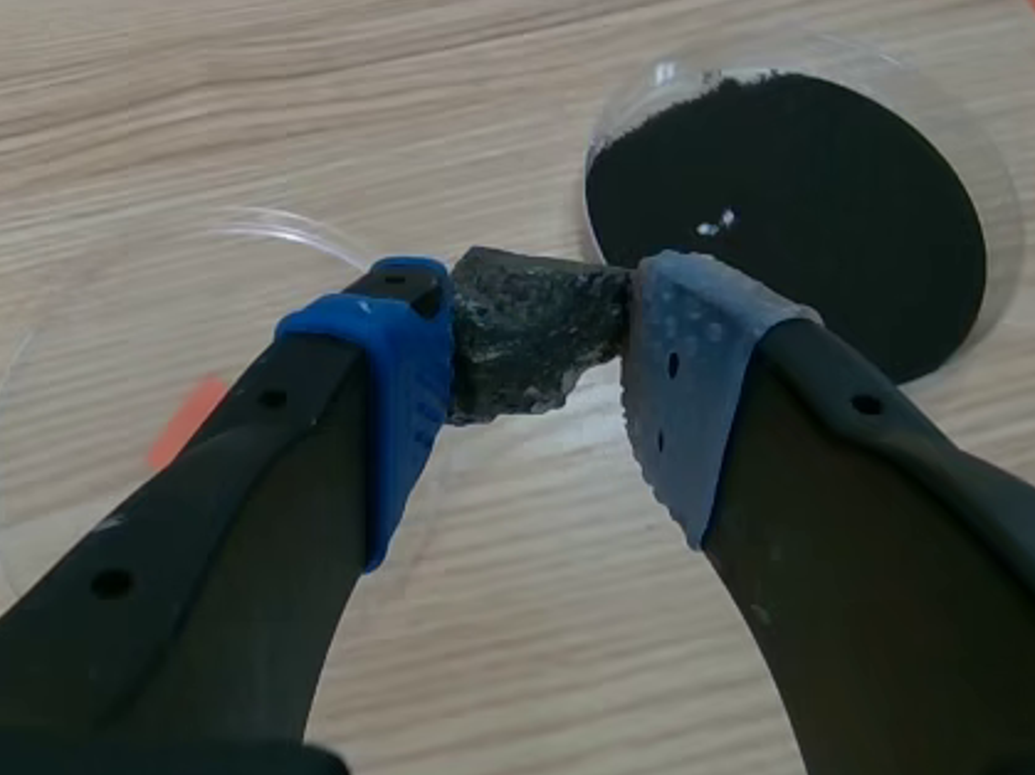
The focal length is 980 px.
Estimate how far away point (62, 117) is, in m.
0.230
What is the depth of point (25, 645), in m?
0.071
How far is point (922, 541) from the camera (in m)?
0.086
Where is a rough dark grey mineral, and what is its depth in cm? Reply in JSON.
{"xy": [534, 319], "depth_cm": 14.6}
